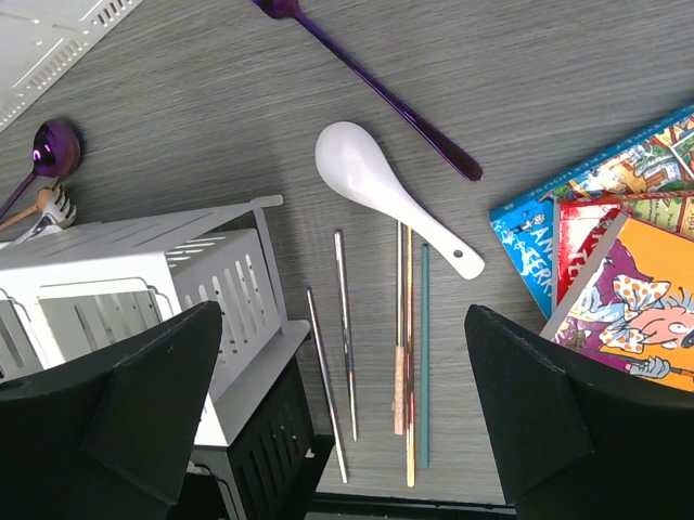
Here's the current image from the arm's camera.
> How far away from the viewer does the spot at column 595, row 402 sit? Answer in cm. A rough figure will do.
7 centimeters.
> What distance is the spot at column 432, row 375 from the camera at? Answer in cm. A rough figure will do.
32 centimeters.
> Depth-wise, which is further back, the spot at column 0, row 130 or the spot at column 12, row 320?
The spot at column 0, row 130.
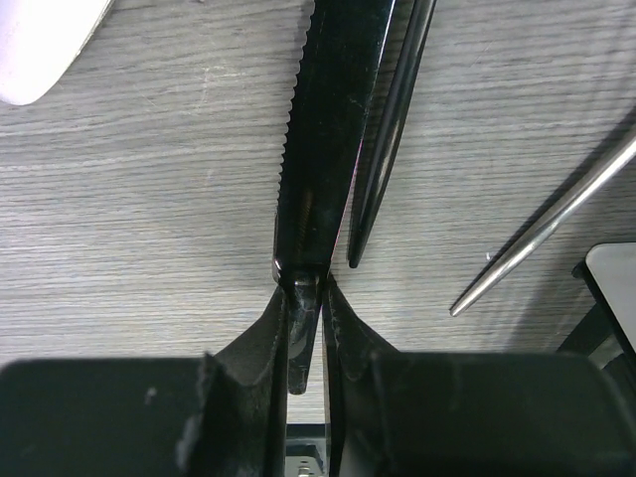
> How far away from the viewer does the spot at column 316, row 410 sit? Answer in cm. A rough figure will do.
24 centimeters.
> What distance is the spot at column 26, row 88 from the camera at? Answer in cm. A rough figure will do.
9 centimeters.
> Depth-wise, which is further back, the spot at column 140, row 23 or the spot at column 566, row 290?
The spot at column 566, row 290.
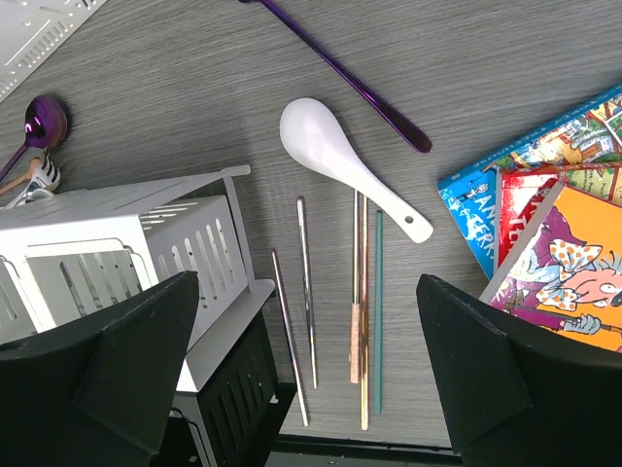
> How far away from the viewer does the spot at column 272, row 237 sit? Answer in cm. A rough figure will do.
32 centimeters.
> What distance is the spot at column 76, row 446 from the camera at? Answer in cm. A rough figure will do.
8 centimeters.
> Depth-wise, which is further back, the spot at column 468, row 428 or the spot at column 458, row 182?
The spot at column 458, row 182.
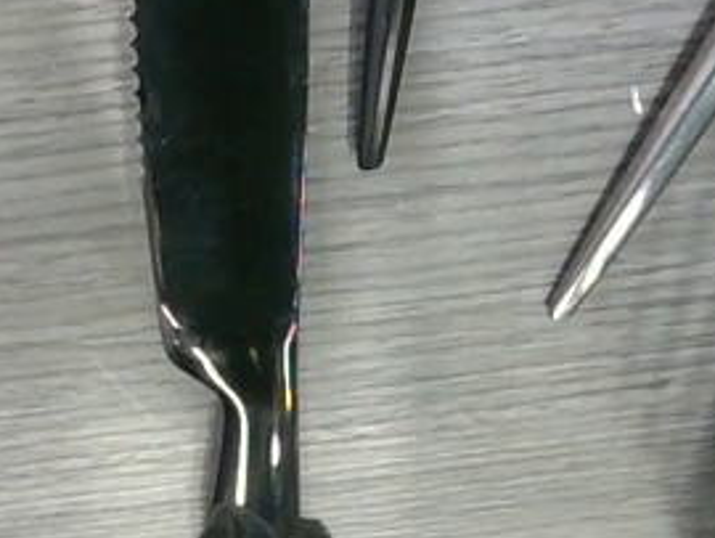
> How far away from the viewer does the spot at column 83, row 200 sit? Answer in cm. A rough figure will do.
13 centimeters.
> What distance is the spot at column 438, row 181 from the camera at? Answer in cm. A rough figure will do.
14 centimeters.
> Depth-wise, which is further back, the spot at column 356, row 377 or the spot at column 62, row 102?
The spot at column 356, row 377.
